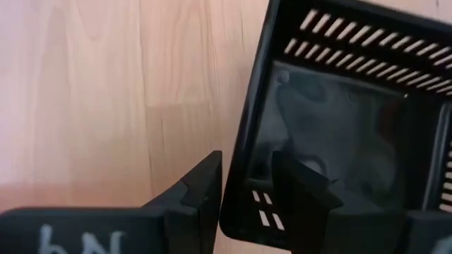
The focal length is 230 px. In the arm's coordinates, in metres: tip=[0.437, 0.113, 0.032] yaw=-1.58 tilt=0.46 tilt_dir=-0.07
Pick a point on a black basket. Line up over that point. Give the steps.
Black basket: pixel (347, 109)
Spot straight below the gripper: (248, 166)
Error right in the image ≈ 0.071 m
Error up in the image ≈ 0.035 m
Image right, in the arm's axes = (cos(yaw), sin(yaw)) = (cos(-1.58), sin(-1.58)) = (-0.009, -1.000)
Image up, in the arm's axes = (-sin(yaw), cos(yaw)) = (1.000, -0.009)
Move = error right × image right + error up × image up = 0.071 × (-0.009, -1.000) + 0.035 × (1.000, -0.009) = (0.034, -0.071) m
New position = tip + move = (0.437, 0.113) + (0.034, -0.071) = (0.471, 0.042) m
Length of the move = √(0.034² + (-0.071)²) = 0.079 m
Lined up before the move (within 0.02 m)? 0.079 ≥ 0.02, so no
